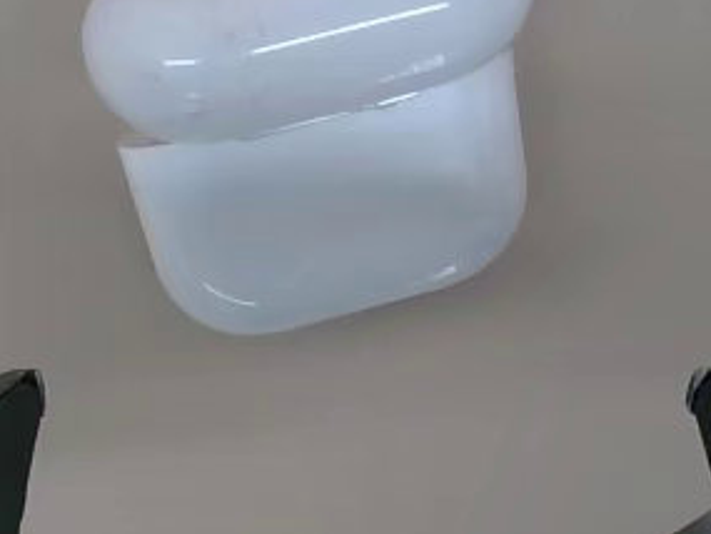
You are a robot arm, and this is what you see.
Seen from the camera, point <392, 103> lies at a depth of 4.7 in.
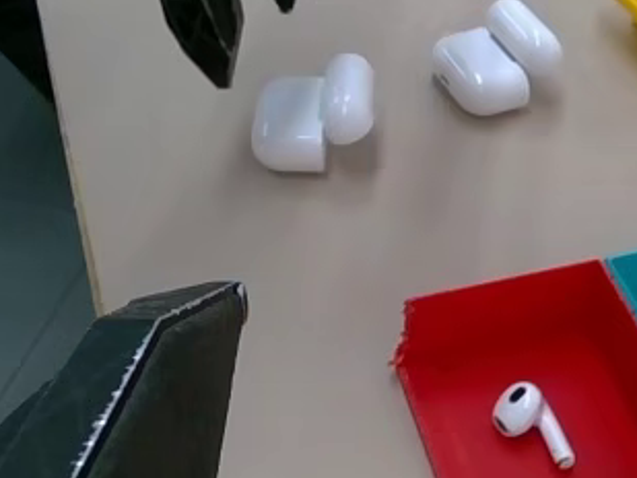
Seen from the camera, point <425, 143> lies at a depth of 14.2 in.
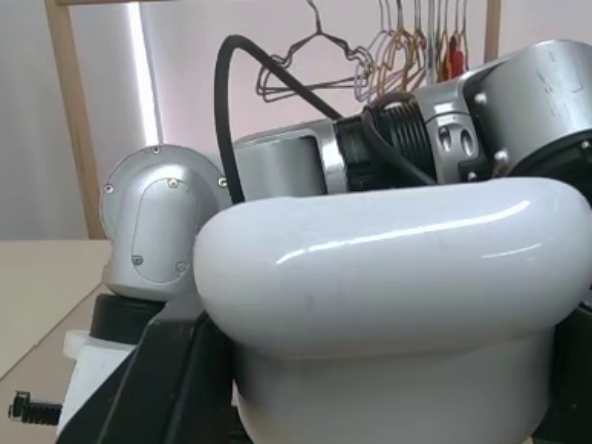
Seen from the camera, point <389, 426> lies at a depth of 3.5 in.
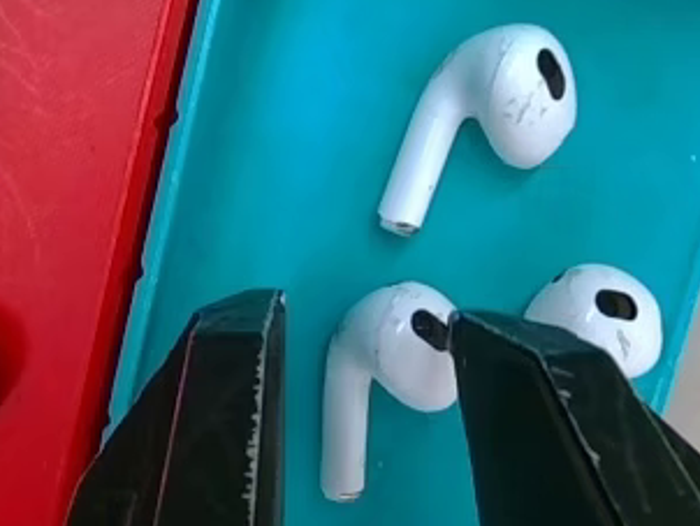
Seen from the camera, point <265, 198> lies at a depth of 5.1 in.
